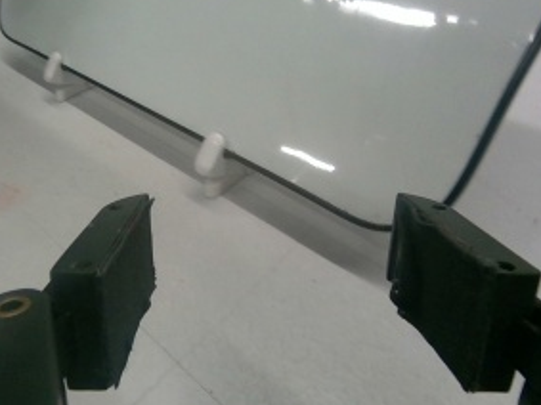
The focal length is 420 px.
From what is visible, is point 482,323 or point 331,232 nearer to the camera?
point 482,323

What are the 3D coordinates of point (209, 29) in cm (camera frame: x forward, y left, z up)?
(22.0, 3.3, 9.3)

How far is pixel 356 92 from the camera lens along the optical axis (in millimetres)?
181

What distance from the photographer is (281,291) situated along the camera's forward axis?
18.7cm

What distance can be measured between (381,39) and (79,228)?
0.174 meters

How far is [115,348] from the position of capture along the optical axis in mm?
74

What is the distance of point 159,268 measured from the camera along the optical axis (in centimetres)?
19.7

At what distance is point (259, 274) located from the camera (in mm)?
194

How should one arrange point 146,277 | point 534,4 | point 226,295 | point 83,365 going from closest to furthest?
1. point 83,365
2. point 146,277
3. point 534,4
4. point 226,295

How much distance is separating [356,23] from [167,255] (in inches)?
5.39

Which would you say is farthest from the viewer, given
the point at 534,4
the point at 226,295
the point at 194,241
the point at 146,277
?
the point at 194,241

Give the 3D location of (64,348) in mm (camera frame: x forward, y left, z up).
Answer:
(69, 36, -25)

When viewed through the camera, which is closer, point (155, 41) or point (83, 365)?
point (83, 365)

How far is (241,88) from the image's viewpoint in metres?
0.209

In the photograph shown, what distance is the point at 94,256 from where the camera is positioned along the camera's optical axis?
7.2 centimetres

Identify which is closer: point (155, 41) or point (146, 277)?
point (146, 277)

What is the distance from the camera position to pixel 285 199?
22.7cm

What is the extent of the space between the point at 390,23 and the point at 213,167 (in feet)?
0.339

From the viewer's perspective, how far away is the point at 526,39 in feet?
0.498

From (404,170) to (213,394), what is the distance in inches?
4.53

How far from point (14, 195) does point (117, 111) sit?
0.094 meters

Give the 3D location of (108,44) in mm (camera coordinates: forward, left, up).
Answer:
(263, 107, 104)

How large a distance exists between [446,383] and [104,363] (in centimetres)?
13.5
